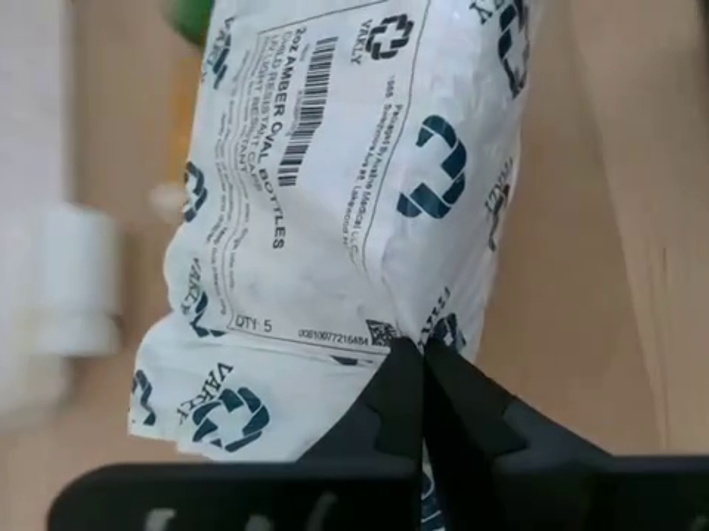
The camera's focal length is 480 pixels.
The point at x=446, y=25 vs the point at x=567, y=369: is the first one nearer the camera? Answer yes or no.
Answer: yes
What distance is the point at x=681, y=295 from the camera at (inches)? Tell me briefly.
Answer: 6.8 in from the camera.
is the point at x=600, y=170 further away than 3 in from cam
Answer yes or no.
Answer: yes
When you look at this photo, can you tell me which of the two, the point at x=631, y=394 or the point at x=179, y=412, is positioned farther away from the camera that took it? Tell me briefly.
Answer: I'd go with the point at x=631, y=394.
